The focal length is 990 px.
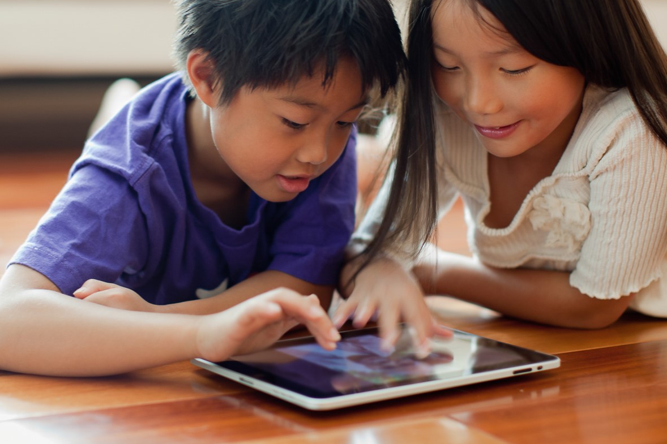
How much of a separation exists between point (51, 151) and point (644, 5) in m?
1.37

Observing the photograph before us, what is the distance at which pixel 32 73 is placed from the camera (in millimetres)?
1878

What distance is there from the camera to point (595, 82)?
0.89m

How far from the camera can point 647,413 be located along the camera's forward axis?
2.39 feet

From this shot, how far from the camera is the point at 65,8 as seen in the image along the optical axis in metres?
1.87

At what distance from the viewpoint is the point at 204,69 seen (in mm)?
842

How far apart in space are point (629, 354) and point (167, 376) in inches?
15.8

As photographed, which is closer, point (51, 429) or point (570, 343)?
point (51, 429)

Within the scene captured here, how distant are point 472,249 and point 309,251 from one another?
22 centimetres

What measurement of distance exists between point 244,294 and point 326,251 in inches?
3.7

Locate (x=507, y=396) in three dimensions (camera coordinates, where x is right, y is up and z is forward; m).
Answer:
(0.13, -0.13, 0.76)

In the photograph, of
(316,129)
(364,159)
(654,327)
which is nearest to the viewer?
(316,129)

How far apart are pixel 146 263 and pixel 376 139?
1.56 ft

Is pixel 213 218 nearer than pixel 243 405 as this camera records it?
No

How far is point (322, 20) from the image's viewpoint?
30.9 inches

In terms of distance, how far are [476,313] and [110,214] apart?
1.34ft

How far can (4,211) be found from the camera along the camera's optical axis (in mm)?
1504

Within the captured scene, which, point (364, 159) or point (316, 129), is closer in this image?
point (316, 129)

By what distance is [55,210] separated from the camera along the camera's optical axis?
0.82 m

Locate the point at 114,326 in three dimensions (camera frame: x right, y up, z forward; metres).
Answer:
(-0.16, -0.08, 0.74)

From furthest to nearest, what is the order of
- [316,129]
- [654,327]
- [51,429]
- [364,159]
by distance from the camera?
[364,159], [654,327], [316,129], [51,429]

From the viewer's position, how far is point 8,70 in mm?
1861

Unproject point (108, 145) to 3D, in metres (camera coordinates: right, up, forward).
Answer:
(-0.20, 0.07, 0.87)
